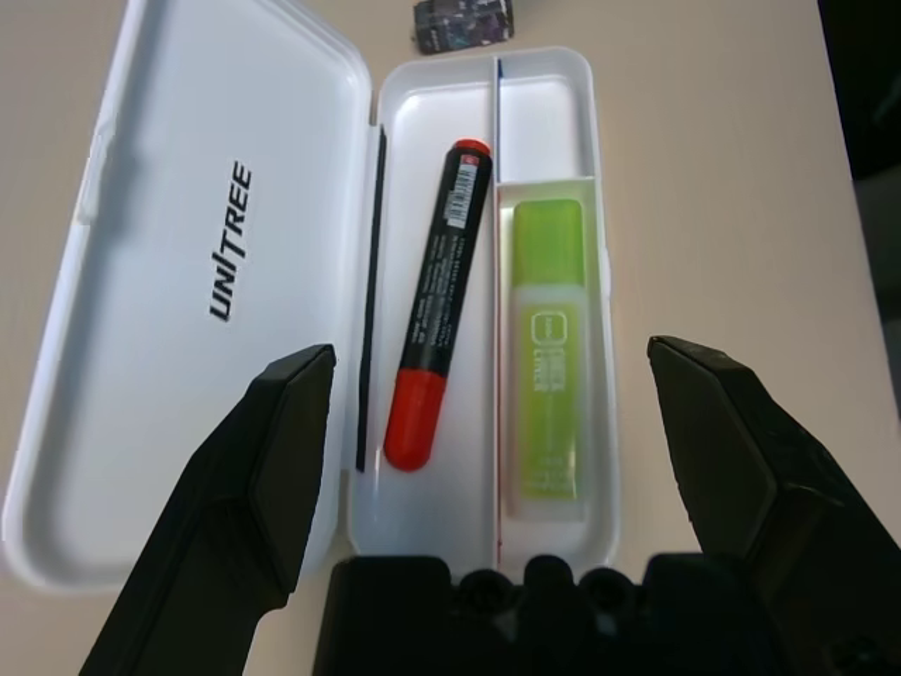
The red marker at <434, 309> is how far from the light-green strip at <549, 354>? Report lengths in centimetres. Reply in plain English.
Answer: A string stretched from the light-green strip at <549, 354> to the red marker at <434, 309> would measure 4.2 centimetres.
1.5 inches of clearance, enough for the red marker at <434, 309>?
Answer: Yes
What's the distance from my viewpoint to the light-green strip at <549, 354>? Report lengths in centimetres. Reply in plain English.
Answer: From where the picture was taken, the light-green strip at <549, 354> is about 18.5 centimetres away.
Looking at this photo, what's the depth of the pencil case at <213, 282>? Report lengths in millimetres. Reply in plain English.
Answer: The z-distance from the camera to the pencil case at <213, 282> is 165 millimetres.
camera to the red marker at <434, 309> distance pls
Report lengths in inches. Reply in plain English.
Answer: Measured from the camera, the red marker at <434, 309> is 7.6 inches away.
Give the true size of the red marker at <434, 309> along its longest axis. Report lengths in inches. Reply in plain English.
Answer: Taking its longest dimension, the red marker at <434, 309> measures about 4.9 inches.
